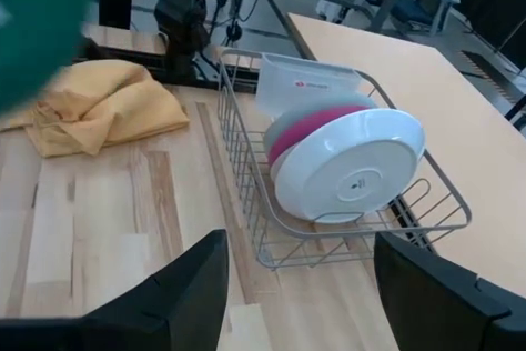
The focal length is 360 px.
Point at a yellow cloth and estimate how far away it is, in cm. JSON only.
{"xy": [105, 106], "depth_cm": 54.9}
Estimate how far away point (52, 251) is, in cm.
43.3
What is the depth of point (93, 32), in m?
0.764
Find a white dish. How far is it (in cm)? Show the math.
Location: (347, 170)
Endpoints: (280, 202), (423, 131)
Size in the image = sqrt((423 - 280)^2 + (202 - 131)^2) = 160 px
Physical size ≈ 22.0 cm
Depth = focal length * physical size / size in the image = 360 * 22.0 / 160 = 49.5 cm
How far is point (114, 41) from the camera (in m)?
0.769
